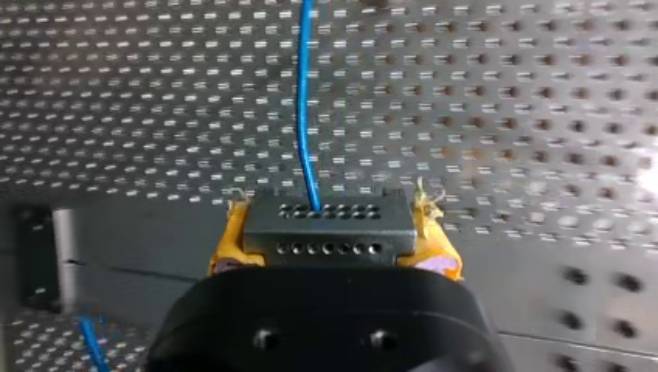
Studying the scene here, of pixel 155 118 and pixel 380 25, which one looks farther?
pixel 155 118

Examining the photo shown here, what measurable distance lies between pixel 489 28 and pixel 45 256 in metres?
0.427

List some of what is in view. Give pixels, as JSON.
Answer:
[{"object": "thin blue cable", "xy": [301, 117]}]

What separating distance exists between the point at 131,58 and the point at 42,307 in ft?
0.852

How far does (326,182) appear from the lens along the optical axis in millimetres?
348

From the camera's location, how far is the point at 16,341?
0.470 meters

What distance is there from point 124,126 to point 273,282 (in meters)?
0.356

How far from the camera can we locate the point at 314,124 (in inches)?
13.52

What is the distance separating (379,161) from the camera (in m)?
0.333

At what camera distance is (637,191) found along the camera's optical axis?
287 mm

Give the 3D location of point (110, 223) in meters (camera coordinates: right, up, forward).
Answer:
(-0.191, -0.029, 0.412)

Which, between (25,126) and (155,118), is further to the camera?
(25,126)

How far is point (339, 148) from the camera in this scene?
341 mm

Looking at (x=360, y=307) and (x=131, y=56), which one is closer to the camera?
(x=360, y=307)

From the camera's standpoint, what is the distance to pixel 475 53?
0.996ft

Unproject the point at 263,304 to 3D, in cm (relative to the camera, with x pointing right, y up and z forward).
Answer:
(-1.1, -1.9, 7.9)

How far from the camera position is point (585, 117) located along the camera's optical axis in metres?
0.290

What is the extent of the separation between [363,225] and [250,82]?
0.263 metres
